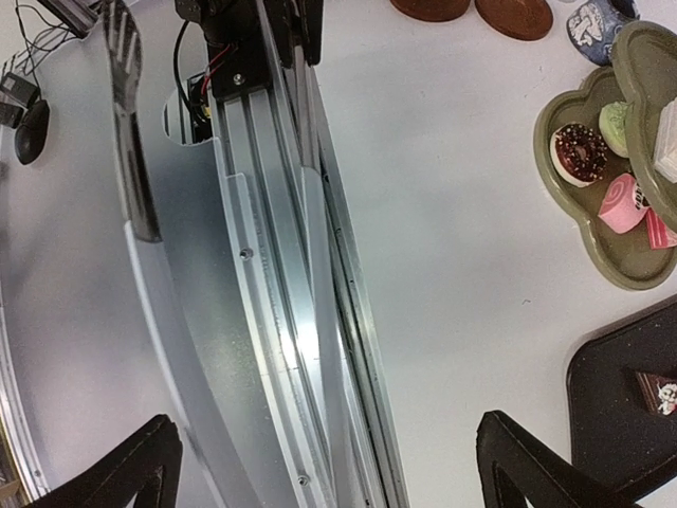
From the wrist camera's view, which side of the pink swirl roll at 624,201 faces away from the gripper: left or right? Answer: right
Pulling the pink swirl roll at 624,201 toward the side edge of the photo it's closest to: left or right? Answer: right
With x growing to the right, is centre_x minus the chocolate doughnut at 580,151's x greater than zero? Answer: no
